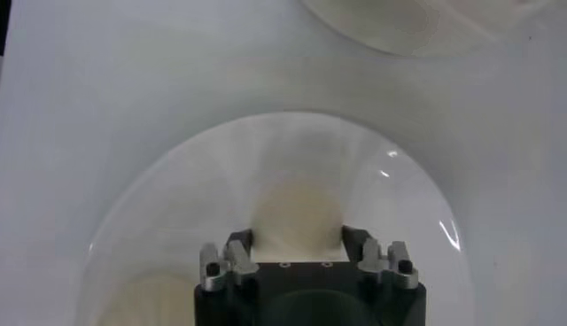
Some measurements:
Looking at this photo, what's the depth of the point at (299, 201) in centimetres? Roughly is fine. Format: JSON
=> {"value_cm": 23}
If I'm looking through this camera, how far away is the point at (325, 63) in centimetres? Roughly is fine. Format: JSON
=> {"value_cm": 25}
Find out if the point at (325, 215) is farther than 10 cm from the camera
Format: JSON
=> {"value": true}
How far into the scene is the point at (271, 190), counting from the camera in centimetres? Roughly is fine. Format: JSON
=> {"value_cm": 23}
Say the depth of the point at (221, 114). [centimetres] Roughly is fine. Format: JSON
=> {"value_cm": 23}
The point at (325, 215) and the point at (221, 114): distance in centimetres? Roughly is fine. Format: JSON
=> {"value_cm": 12}
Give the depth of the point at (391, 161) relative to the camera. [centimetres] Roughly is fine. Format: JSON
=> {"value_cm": 24}
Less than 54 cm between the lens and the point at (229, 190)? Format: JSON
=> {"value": true}
